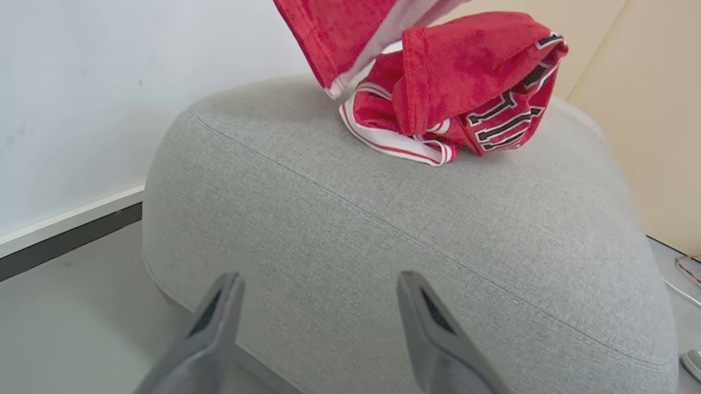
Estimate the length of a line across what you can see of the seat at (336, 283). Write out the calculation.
Real size ~ 54.3 cm
Endpoints: (145, 265), (673, 317)
Apparent size = sqrt((673 - 145)**2 + (317 - 265)**2) = 531 px
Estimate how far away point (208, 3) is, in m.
0.60
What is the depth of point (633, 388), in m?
0.28
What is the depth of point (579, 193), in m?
0.41
